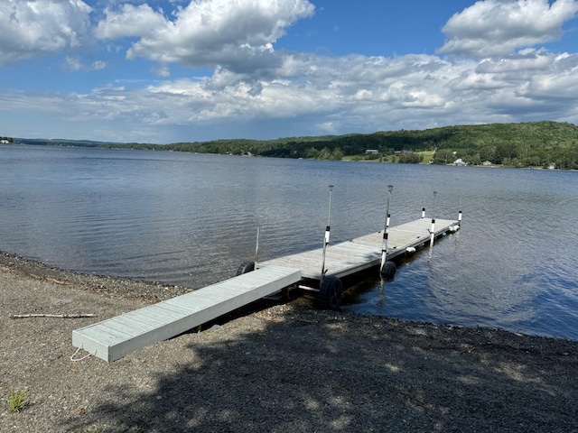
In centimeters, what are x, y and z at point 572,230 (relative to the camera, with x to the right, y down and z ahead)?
(1894, 94, 3008)

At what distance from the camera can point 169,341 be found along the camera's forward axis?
8312 mm

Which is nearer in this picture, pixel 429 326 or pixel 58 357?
pixel 58 357

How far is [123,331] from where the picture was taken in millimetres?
7668

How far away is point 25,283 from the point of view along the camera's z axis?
12250 mm

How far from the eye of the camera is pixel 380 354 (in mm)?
8742

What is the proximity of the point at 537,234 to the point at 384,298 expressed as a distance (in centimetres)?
1831

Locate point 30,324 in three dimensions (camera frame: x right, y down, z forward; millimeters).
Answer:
(-5090, 2123, 8844)

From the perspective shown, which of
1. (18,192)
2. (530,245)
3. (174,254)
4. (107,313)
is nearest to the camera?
(107,313)

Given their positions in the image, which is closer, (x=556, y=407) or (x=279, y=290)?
(x=556, y=407)

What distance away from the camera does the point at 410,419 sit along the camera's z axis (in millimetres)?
5988

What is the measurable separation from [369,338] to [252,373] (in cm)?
356

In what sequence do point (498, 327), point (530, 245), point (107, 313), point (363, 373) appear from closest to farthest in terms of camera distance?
point (363, 373)
point (107, 313)
point (498, 327)
point (530, 245)

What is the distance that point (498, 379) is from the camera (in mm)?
7910

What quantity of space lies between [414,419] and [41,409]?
484 cm

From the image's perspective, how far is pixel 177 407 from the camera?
5.93 meters

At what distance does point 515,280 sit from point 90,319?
15088mm

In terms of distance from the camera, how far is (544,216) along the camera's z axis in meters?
36.3

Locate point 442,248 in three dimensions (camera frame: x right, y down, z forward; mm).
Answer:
(7974, 1660, 23281)

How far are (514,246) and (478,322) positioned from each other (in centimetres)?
1295

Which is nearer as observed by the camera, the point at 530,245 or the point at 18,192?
the point at 530,245

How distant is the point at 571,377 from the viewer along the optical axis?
8.38m

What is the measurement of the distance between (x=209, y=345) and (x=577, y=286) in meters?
14.9
